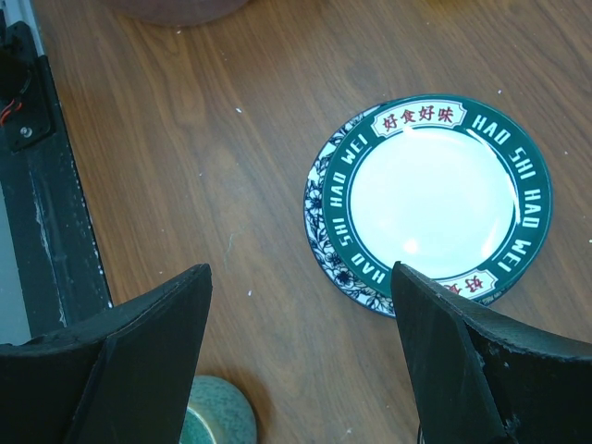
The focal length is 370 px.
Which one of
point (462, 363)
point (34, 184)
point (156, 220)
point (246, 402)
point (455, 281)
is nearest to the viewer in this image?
point (462, 363)

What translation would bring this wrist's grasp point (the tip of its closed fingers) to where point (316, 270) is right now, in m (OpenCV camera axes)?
(0.015, 0.026, 0.224)

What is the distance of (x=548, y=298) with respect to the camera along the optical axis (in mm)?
321

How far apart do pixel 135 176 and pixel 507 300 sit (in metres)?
0.429

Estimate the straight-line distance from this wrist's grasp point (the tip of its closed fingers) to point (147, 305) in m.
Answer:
0.066

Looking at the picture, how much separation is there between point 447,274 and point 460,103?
0.527 feet

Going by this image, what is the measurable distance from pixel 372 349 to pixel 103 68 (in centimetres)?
49.5

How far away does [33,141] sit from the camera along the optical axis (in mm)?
482

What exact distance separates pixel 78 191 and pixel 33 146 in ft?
0.345

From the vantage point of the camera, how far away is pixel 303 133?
0.404 meters

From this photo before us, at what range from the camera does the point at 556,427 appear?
2.24 inches

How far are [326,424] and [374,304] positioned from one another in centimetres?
12.6

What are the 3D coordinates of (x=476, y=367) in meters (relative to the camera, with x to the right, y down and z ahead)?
(0.037, 0.029, 0.076)

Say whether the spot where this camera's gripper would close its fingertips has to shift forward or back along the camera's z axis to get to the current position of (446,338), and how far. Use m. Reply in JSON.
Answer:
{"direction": "back", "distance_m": 0.058}

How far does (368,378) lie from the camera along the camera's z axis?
343mm

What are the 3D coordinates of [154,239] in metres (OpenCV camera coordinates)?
(-0.173, 0.013, 0.423)

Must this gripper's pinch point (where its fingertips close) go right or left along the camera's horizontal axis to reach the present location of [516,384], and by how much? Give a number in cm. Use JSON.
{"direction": "right", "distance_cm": 3.8}

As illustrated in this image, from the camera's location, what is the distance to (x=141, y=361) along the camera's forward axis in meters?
0.086

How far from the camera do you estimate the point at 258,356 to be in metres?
0.371

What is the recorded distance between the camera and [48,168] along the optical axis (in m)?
0.473

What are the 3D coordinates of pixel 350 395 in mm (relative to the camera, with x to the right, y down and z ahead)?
(44, 160, 344)

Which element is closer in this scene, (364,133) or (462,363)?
(462,363)

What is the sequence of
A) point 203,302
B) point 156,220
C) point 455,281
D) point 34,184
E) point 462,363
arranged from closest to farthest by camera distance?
point 462,363
point 203,302
point 455,281
point 156,220
point 34,184

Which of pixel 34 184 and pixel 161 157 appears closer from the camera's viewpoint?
pixel 161 157

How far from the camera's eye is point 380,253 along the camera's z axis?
0.342m

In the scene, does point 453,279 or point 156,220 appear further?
point 156,220

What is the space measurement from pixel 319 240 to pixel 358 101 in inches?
6.41
